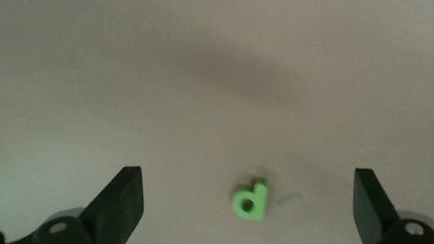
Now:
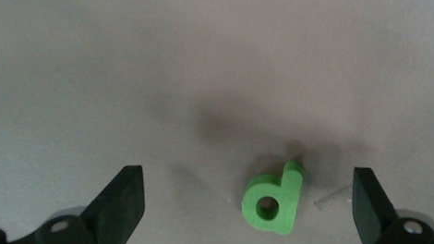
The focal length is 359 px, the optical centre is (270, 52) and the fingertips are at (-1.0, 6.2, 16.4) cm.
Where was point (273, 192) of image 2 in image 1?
[250, 196]
